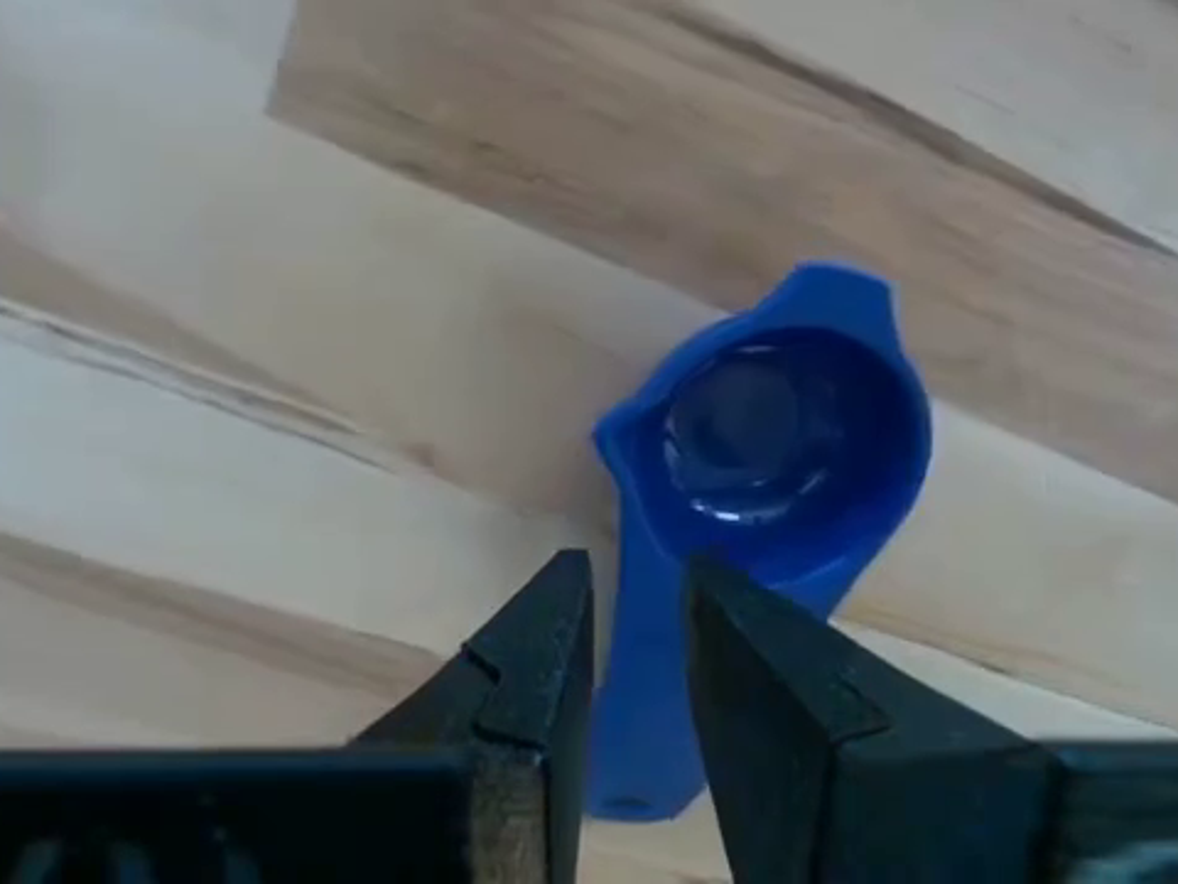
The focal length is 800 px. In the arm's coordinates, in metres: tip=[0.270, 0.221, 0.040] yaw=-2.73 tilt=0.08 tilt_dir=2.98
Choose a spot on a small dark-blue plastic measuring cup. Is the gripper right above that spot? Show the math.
Small dark-blue plastic measuring cup: pixel (786, 455)
Going straight down, the gripper lands at: (620, 488)
Error right in the image ≈ 0.035 m
Error up in the image ≈ -0.002 m
Image right, in the arm's axes = (cos(yaw), sin(yaw)) = (cos(-2.73), sin(-2.73)) = (-0.916, -0.400)
Image up, in the arm's axes = (-sin(yaw), cos(yaw)) = (0.400, -0.916)
Move = error right × image right + error up × image up = 0.035 × (-0.916, -0.400) + (-0.002) × (0.400, -0.916) = (-0.033, -0.012) m
Target = tip + move = (0.270, 0.221) + (-0.033, -0.012) = (0.237, 0.209) m
Length of the move = √((-0.033)² + (-0.012)²) = 0.035 m
Lined up (within 0.02 m)? 0.035 ≥ 0.02, so no
